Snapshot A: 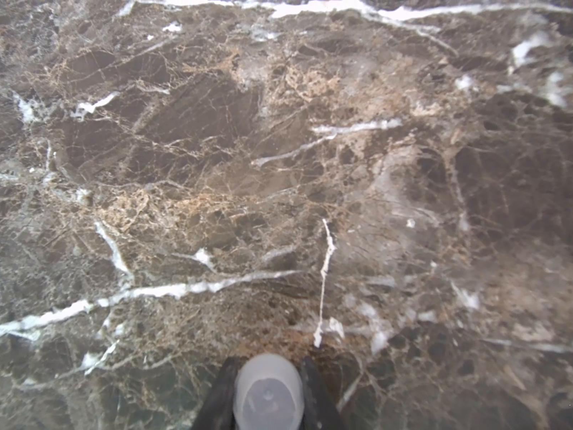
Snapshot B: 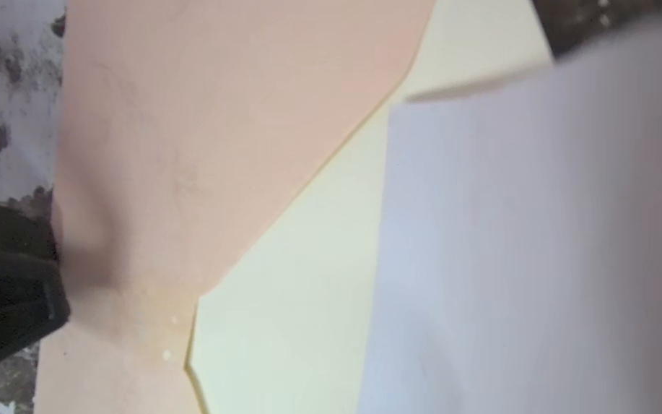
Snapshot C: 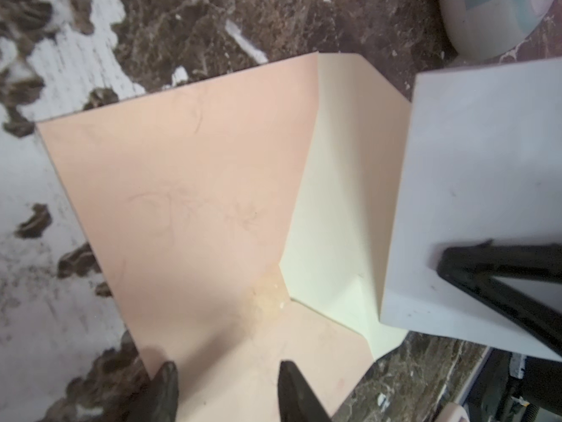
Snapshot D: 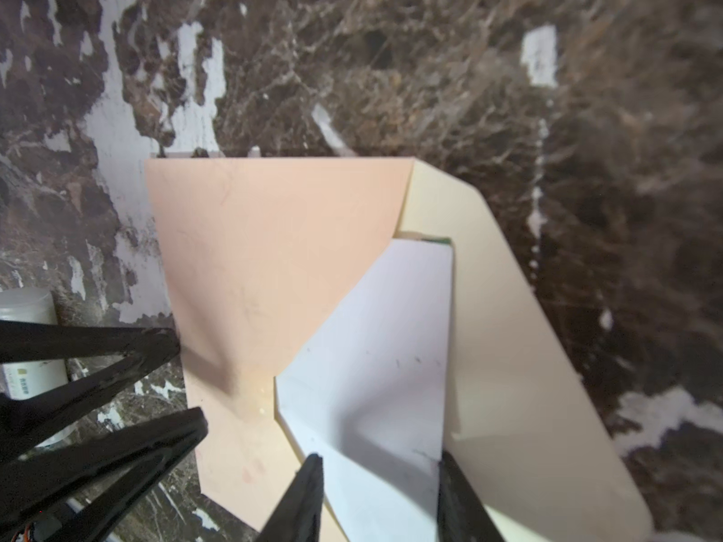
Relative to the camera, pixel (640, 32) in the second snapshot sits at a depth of three inches.
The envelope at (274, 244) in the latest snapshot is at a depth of four inches.
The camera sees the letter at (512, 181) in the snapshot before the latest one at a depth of five inches.
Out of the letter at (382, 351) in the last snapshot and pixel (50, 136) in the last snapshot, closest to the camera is the letter at (382, 351) in the last snapshot.
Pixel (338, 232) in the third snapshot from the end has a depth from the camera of four inches.
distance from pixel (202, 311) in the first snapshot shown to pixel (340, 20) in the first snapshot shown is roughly seven inches
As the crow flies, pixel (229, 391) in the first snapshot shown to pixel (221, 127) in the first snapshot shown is five inches.
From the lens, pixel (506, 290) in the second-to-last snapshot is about five inches away.
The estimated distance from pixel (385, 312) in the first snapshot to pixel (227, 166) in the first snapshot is four inches.
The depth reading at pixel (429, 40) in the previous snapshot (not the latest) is eight inches.
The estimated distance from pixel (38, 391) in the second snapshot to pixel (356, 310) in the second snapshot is five inches.
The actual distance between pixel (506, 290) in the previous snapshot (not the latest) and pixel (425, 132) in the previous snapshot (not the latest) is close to three inches.
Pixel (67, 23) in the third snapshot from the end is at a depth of six inches.
